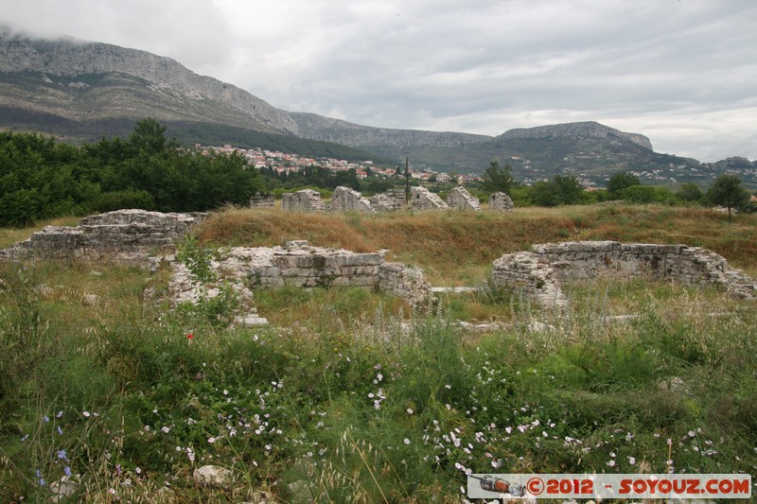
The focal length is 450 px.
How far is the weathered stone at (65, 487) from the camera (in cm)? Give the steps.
Opposite edges: (50, 499), (77, 482)
Real span ≈ 18.7 cm
Apparent span = √((77 − 50)² + (499 − 482)²) = 32 px
Depth = focal length × real span / apparent span = 450 × 18.7 / 32 = 263.0 cm
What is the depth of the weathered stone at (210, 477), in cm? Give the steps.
Opposite edges: (192, 473), (233, 478)
Real span ≈ 27.3 cm
Apparent span = √((233 − 192)² + (478 − 473)²) = 41 px
Depth = focal length × real span / apparent span = 450 × 27.3 / 41 = 299.6 cm
